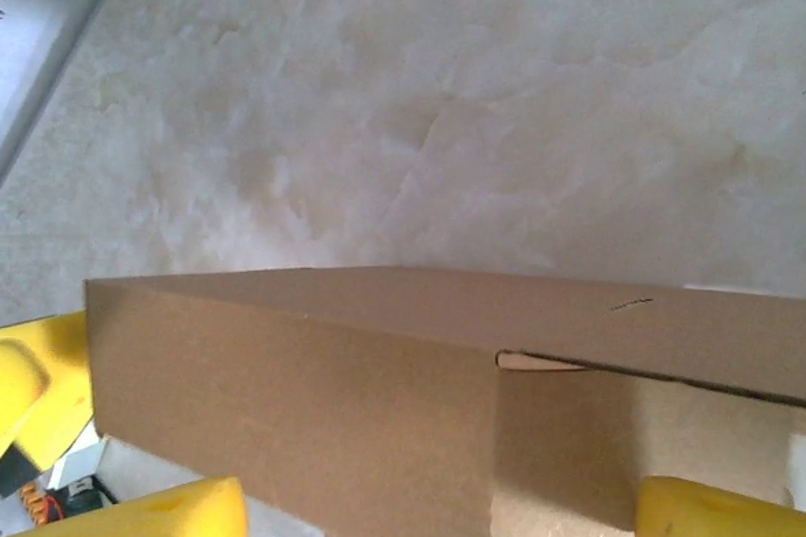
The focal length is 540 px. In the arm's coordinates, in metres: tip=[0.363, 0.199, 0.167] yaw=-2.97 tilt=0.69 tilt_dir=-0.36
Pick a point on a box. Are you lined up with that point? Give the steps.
Box: at (467, 424)
Where the gripper would land if lowered straight down: (455, 494)
Offset right in the picture ≈ 0.002 m
Offset up in the picture ≈ 0.014 m
Picture right, in the arm's axes = (cos(yaw), sin(yaw)) = (cos(-2.97), sin(-2.97)) = (-0.985, -0.171)
Picture up, in the arm's axes = (-sin(yaw), cos(yaw)) = (0.171, -0.985)
Move = offset right × picture right + offset up × picture up = 0.002 × (-0.985, -0.171) + 0.014 × (0.171, -0.985) = (0.000, -0.014) m
Goal = tip + move = (0.363, 0.199) + (0.000, -0.014) = (0.363, 0.185) m
Distance to move = √(0.000² + (-0.014)²) = 0.014 m
Lined up (within 0.02 m)? 0.014 < 0.02, so yes
